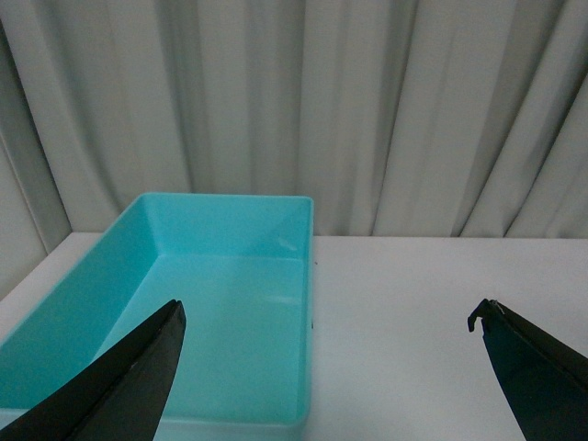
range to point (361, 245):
0.584m.
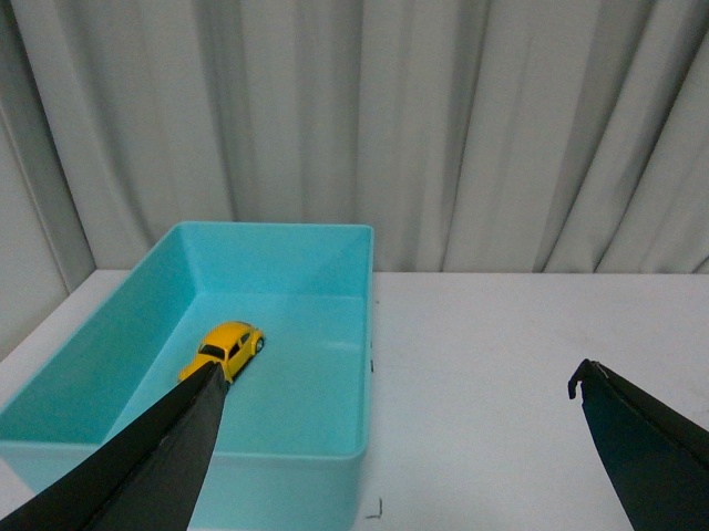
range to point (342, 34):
0.453m.
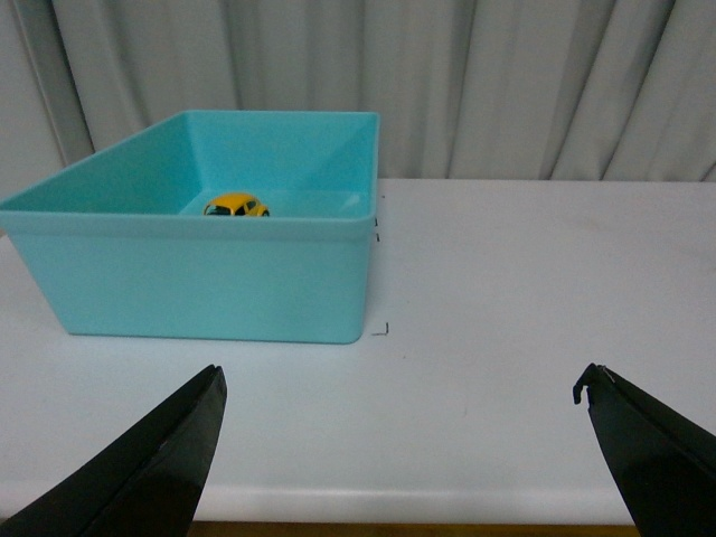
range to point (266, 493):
0.242m.
